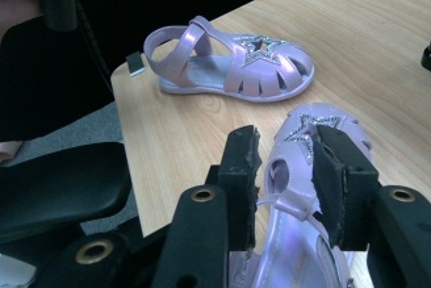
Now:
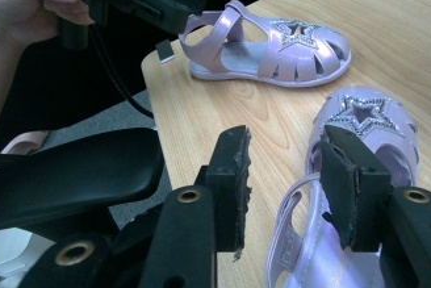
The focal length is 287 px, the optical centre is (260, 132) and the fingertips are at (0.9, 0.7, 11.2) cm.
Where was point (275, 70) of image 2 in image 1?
[240, 85]
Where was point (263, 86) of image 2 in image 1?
[230, 100]
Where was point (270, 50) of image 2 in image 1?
[234, 66]
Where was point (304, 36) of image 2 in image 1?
[267, 52]
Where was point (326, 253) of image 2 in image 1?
[282, 270]
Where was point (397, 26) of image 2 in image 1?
[360, 40]
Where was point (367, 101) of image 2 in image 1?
[322, 120]
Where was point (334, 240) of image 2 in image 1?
[290, 257]
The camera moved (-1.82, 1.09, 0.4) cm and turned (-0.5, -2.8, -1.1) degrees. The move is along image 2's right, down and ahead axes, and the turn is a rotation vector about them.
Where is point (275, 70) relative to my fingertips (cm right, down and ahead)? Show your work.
In image 1: (240, 85)
Lens distortion: small
With the camera's turn undone = (240, 85) rotated by (0.5, 2.8, 1.1) degrees = (255, 82)
Disparity in x = 255 − 275 = -20 px
Pixels from centre = 255 − 260 = -5 px
Depth = (focal length × move right − pixels from centre × move ahead) / disparity = (287 × (-1.82) − (-5) × 0.4) / (-20) = (-522.34 − (-2)) / (-20) = -520.34 / (-20) = 26.0 cm
Right of the camera = (x − centre x) × depth / focal length = (275 − 260) × 26.0 / 287 = 1.4 cm
Down from the camera = (y − centre y) × depth / focal length = (70 − 132) × 26.0 / 287 = -5.6 cm
Offset = (right, down, depth) − fingertips = (1.4, -5.6, 26.0) − (0.9, 0.7, 11.2) = (0.5, -6.3, 14.8) cm
Is that point where the fingertips would close? no
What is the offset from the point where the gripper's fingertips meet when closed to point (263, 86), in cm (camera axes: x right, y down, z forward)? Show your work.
In image 1: (230, 100)
Lens distortion: small
With the camera's turn undone = (230, 100) rotated by (0.5, 2.8, 1.1) degrees = (245, 97)
Disparity in x = 245 − 263 = -18 px
Pixels from centre = 245 − 260 = -15 px
Depth = (focal length × move right − pixels from centre × move ahead) / disparity = (287 × (-1.82) − (-15) × 0.4) / (-18) = (-522.34 − (-6)) / (-18) = -516.34 / (-18) = 28.7 cm
Right of the camera = (x − centre x) × depth / focal length = (263 − 260) × 28.7 / 287 = 0.3 cm
Down from the camera = (y − centre y) × depth / focal length = (86 − 132) × 28.7 / 287 = -4.6 cm
Offset = (right, down, depth) − fingertips = (0.3, -4.6, 28.7) − (0.9, 0.7, 11.2) = (-0.6, -5.3, 17.5) cm
Is that point where the fingertips would close? no
